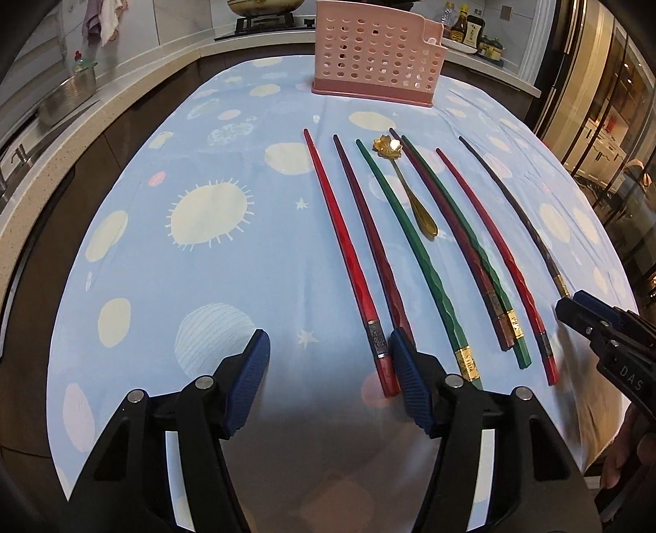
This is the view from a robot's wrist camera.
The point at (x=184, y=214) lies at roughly 16.5 cm from the camera.
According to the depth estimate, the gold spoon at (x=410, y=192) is 18.8 cm from the camera.
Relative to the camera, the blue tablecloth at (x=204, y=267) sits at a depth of 14.3 cm.
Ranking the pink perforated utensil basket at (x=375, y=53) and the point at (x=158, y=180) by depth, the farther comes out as the pink perforated utensil basket at (x=375, y=53).
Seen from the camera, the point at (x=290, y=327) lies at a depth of 12.7 cm.
